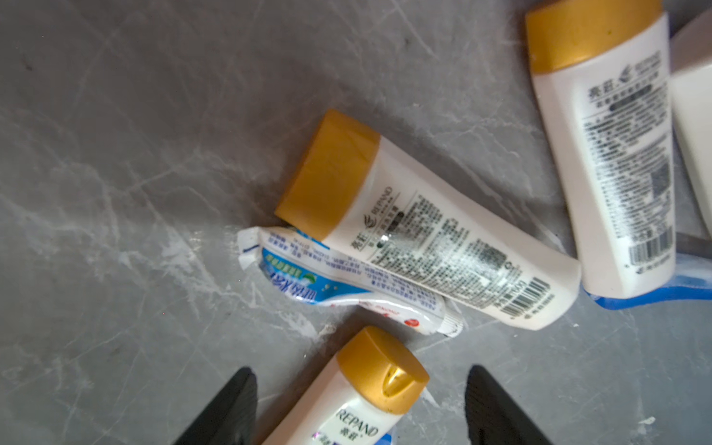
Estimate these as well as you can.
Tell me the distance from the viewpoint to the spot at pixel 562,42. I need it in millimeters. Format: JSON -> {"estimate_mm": 94}
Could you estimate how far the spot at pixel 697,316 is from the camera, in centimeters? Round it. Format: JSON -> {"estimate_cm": 19}
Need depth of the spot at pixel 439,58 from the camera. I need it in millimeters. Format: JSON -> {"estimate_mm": 110}
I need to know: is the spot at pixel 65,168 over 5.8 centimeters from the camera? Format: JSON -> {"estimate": true}
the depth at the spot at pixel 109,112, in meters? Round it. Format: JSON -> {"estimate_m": 0.10}
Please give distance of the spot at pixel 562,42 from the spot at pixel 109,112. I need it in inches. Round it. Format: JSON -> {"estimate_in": 6}
